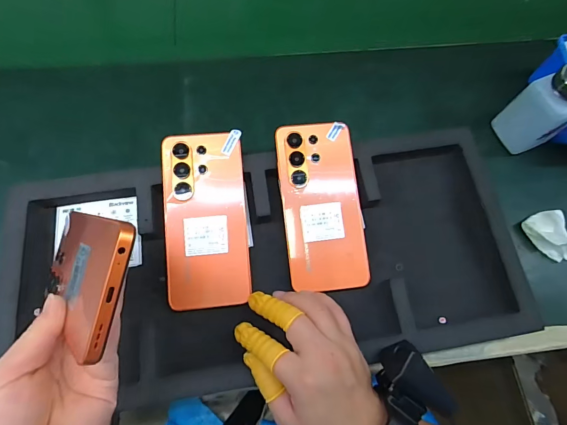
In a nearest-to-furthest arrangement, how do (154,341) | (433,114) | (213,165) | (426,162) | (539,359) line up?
(154,341) < (213,165) < (426,162) < (433,114) < (539,359)

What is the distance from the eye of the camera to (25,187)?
34.5cm

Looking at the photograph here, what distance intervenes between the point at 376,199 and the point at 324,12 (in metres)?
0.457

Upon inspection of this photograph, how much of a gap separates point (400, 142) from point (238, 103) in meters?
0.199

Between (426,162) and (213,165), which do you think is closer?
(213,165)

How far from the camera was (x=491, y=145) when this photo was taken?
422mm

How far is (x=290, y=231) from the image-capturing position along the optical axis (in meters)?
0.344

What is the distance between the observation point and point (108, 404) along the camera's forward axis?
8.36 inches

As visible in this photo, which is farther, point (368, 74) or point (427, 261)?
point (368, 74)

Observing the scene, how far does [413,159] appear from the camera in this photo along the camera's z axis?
1.277 feet

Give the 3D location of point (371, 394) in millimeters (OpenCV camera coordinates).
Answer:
(71, 148, 280)

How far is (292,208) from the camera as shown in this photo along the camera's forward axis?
0.348m

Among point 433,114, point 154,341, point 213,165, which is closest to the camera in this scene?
point 154,341

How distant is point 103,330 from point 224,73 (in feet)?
1.162

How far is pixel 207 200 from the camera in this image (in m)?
0.342

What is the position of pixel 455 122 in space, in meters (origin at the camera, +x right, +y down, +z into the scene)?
(0.212, -0.110, 0.421)

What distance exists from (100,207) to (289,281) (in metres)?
0.210

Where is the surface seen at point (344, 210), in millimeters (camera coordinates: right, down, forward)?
(62, -2, 349)

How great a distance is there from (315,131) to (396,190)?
4.48 inches

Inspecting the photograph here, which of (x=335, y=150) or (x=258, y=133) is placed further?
(x=258, y=133)

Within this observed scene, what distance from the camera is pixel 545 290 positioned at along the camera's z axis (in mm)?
400

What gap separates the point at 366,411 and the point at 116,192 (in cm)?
30.5

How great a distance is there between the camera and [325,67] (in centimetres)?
45.3
